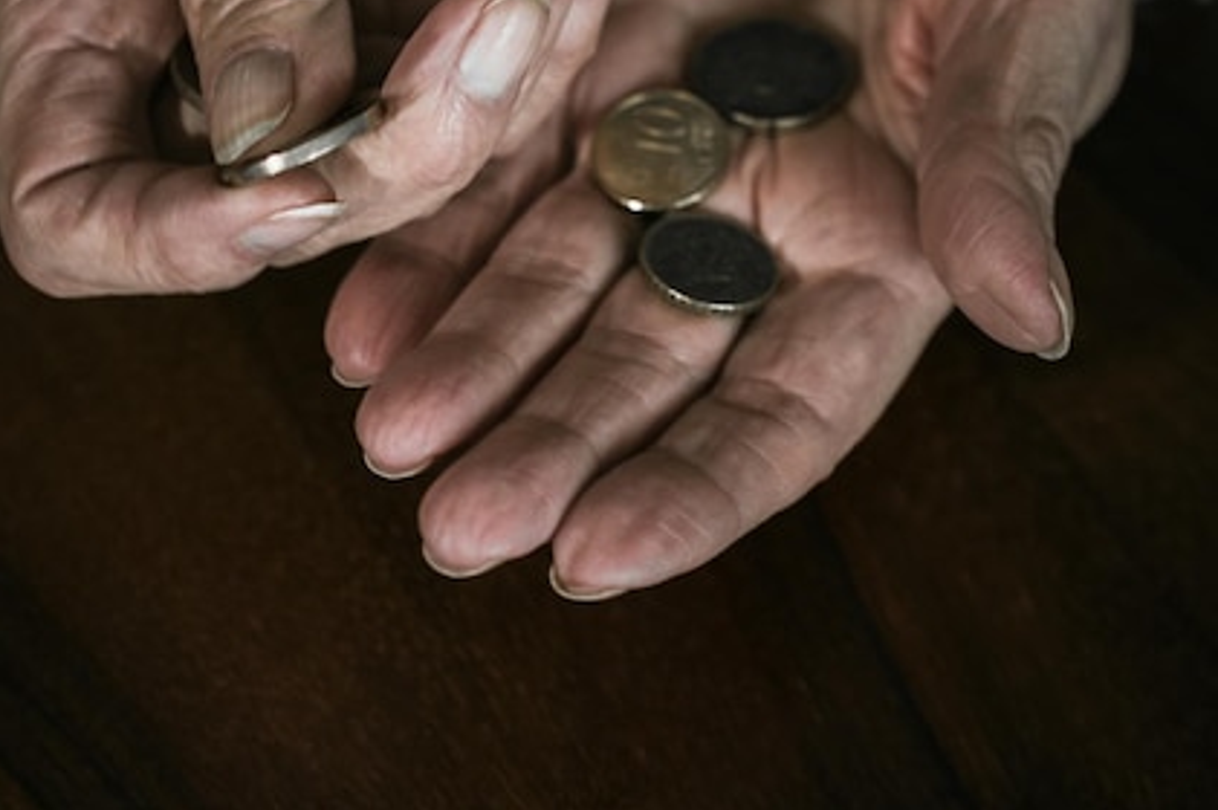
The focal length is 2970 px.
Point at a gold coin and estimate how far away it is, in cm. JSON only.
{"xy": [661, 151], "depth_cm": 42.2}
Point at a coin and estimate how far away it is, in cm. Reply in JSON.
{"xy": [293, 151], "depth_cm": 35.7}
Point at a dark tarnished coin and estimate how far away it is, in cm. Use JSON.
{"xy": [773, 73], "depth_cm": 43.4}
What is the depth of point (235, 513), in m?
0.394
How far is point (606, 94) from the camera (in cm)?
43.8
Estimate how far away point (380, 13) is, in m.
0.422
